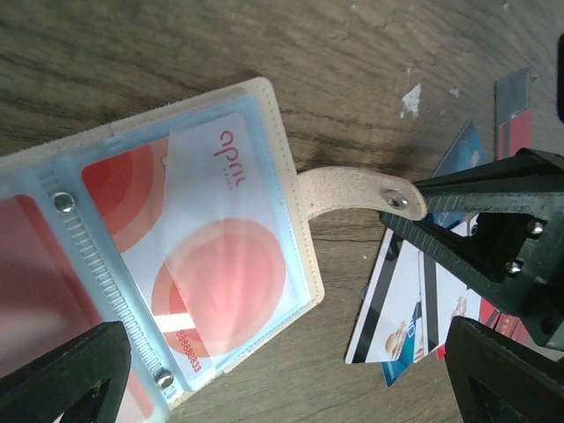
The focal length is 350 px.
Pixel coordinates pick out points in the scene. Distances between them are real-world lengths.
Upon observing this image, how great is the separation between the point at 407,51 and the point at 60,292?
181 millimetres

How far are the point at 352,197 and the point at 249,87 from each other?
0.203 feet

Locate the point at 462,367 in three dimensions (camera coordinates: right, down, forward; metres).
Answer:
(0.044, 0.038, 0.085)

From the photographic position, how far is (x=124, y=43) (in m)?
0.101

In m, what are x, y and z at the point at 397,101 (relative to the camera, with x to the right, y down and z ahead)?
(0.057, -0.058, 0.177)

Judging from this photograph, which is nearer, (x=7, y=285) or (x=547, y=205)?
(x=7, y=285)

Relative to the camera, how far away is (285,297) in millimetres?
148

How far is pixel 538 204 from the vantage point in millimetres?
140

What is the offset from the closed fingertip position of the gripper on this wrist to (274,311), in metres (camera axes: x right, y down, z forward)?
(-0.005, 0.006, 0.051)

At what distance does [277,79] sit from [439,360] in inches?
9.53

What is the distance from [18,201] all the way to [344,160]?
4.88 inches

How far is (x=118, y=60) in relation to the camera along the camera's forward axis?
0.101 m

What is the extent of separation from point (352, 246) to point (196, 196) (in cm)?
9.3

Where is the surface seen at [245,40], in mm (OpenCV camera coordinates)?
(-14, -62, 123)

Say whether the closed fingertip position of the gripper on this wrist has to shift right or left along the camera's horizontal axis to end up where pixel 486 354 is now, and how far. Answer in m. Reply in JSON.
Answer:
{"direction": "right", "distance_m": 0.044}

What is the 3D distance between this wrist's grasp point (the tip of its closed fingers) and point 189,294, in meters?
0.043

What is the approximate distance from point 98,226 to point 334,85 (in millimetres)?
109

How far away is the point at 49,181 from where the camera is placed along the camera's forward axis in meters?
0.090

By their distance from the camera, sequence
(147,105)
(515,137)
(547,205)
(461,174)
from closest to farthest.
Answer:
1. (147,105)
2. (547,205)
3. (461,174)
4. (515,137)

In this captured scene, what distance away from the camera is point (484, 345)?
3.00 inches

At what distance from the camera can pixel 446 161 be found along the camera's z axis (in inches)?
8.44

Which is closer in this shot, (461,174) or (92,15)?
(92,15)

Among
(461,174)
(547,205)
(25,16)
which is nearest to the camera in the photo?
(25,16)

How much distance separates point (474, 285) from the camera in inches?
6.47

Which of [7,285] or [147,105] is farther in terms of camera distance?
[147,105]

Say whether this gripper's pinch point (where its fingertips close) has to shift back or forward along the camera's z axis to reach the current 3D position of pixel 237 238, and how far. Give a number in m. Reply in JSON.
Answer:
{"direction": "forward", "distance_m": 0.033}

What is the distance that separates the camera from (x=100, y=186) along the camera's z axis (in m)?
0.098
